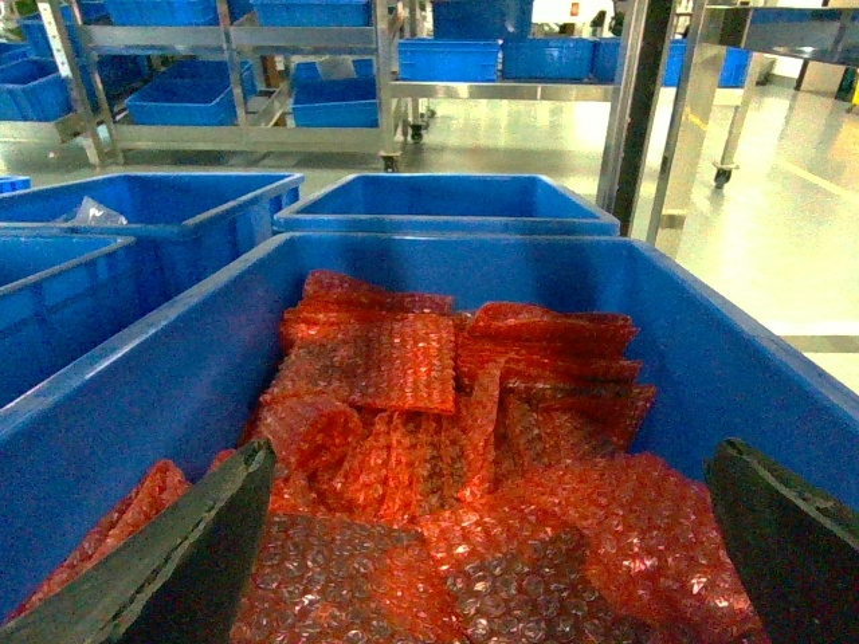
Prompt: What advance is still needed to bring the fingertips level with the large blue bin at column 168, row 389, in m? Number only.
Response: 0.163

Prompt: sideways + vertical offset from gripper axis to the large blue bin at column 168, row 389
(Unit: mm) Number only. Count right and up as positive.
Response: -162, -106

